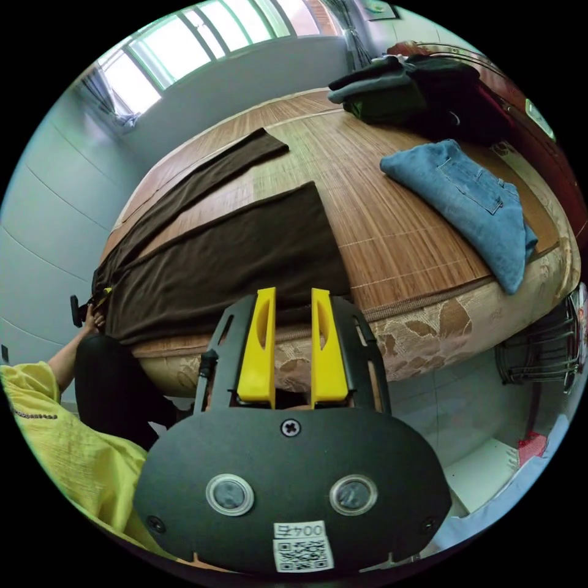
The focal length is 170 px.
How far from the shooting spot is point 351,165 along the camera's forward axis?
319mm

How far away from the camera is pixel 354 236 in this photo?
258 millimetres

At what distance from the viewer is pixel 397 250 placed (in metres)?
0.23

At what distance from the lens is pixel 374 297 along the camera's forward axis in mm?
220

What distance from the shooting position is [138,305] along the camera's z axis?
1.212 feet

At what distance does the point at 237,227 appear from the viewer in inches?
13.20

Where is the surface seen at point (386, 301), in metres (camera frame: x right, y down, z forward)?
(0.129, 0.006, 0.214)

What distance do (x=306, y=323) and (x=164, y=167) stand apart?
1472mm

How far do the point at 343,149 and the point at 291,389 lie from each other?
56.0cm

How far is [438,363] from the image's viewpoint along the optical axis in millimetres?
199

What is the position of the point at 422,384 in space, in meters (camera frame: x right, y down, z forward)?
(0.614, 0.412, 0.597)

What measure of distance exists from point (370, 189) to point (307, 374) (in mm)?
353

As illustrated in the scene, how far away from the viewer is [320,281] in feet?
0.79

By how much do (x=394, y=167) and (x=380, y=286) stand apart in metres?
0.25

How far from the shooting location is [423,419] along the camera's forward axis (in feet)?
1.76

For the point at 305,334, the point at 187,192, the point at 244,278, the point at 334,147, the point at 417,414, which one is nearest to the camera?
the point at 305,334

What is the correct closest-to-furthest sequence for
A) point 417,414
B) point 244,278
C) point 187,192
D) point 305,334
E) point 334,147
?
point 305,334 < point 244,278 < point 334,147 < point 187,192 < point 417,414

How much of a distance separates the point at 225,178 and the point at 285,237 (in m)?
0.35

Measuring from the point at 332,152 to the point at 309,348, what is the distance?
1.551 feet

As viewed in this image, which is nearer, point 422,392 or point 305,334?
point 305,334

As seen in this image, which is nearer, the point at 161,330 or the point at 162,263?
the point at 161,330

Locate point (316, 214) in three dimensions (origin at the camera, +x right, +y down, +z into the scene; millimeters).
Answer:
(46, -147, 285)
